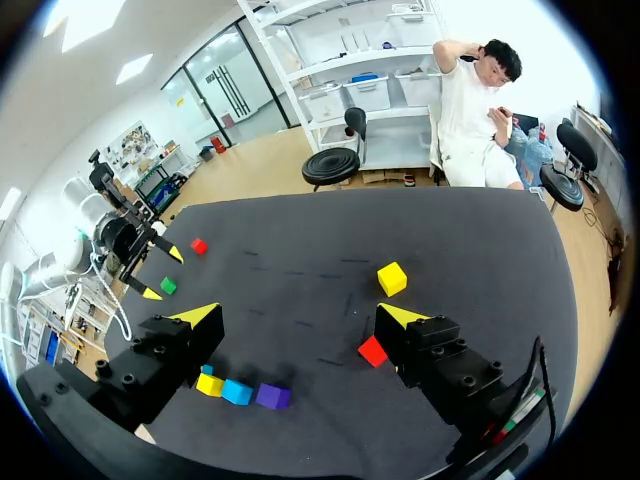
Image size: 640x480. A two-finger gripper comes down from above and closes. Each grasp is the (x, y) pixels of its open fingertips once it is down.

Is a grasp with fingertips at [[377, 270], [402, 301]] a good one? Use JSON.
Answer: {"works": true}

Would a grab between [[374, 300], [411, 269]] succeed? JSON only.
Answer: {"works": true}

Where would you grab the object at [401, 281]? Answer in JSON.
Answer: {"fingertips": [[376, 292], [407, 274]]}

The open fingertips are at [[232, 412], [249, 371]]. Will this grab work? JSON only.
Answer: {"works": true}

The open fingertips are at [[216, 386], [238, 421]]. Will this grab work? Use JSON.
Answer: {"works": false, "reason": "misses"}

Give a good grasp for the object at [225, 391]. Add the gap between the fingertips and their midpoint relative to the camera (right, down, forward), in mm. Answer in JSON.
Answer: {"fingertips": [[231, 374], [253, 411]], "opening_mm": 71, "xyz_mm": [-92, 230, 227]}

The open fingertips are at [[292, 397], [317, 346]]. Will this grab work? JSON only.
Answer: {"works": false, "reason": "finger_hits_object"}

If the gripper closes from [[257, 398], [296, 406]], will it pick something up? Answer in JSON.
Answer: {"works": true}

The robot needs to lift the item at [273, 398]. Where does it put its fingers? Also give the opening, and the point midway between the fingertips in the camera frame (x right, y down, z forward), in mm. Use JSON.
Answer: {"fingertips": [[273, 411], [286, 383]], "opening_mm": 47, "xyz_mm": [-33, 214, 210]}

